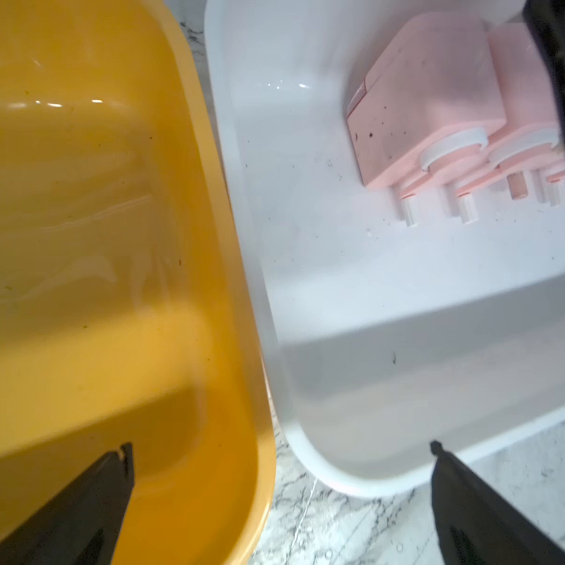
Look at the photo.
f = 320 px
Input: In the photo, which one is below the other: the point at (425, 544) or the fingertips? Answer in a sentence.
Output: In the photo, the point at (425, 544) is below the fingertips.
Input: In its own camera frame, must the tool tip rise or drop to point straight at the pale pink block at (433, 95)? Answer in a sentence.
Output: As shown by the wrist cam, the gripper reaches the pale pink block at (433, 95) in aim by moving up.
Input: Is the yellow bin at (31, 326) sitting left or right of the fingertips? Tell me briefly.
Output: The yellow bin at (31, 326) lies to the gripper's left.
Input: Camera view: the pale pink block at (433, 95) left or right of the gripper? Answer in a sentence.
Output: To reach the pale pink block at (433, 95), the hand has to go right.
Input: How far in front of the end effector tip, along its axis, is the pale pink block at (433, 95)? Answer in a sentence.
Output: The forward distance from the fingertips along the tool axis to the pale pink block at (433, 95) is 124 millimeters.
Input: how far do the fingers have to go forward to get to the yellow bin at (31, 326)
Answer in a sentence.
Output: Looking down the gripper's axis, the fingertips are behind the yellow bin at (31, 326) by 74 millimeters.
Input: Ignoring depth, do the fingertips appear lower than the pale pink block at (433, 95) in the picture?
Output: Yes.
